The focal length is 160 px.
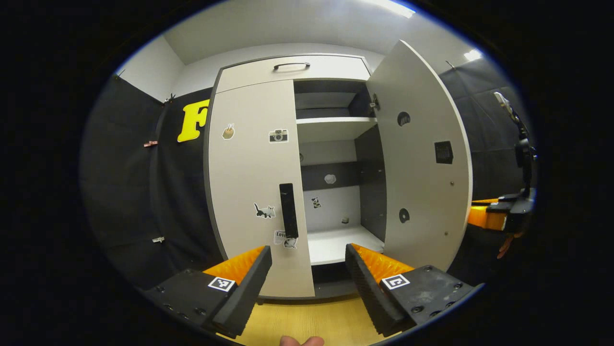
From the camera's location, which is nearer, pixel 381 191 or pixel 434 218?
pixel 434 218

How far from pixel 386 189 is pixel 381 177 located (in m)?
0.048

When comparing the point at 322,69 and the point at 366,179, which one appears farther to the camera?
the point at 366,179

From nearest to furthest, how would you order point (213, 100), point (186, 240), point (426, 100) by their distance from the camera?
1. point (426, 100)
2. point (213, 100)
3. point (186, 240)

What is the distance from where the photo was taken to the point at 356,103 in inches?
21.85

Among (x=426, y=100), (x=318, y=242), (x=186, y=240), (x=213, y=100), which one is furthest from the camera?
(x=186, y=240)

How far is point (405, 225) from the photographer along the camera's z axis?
0.318 m

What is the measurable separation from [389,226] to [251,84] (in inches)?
25.59

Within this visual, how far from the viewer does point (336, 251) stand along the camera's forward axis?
0.478 m

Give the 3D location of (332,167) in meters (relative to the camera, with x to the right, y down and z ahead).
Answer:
(0.104, -0.047, 0.738)

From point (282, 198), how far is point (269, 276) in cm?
31.4

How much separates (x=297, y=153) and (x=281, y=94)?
0.674ft

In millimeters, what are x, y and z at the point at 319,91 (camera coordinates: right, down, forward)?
(32, -345, 483)

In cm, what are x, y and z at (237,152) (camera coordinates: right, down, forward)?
(-19.0, -7.0, 37.2)

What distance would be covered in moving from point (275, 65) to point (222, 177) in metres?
0.442

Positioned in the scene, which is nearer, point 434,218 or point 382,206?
point 434,218

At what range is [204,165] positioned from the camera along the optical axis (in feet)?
1.181

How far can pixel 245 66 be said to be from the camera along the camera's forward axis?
0.377 meters

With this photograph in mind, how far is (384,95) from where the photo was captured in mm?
324

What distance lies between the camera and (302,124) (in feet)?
1.422

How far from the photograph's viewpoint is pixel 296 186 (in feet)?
1.250

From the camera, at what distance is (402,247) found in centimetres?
31.9

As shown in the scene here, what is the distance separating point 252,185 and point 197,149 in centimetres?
69.8
